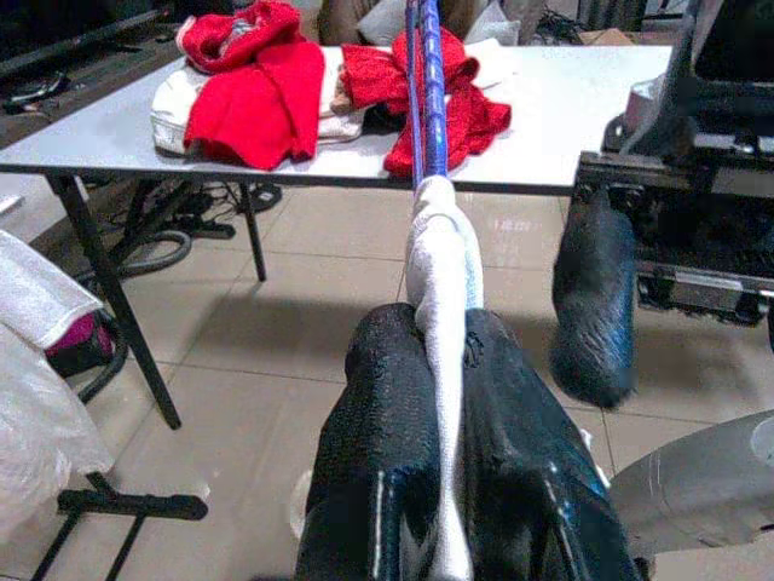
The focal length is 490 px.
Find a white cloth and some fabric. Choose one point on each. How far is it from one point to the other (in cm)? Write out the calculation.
White cloth: at (444, 279), depth ≈ 8.2 cm
Fabric: at (256, 111), depth ≈ 66.9 cm
Offset across the image ≈ 31.7 cm
Depth offset = 66.9 - 8.2 = 58.7 cm
Distance = √(offset across the image² + depth offset²) = √(31.7² + 58.7²) = 66.7 cm
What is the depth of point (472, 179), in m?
0.619
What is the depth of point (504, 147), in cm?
69.7
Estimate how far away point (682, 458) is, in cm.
44.9
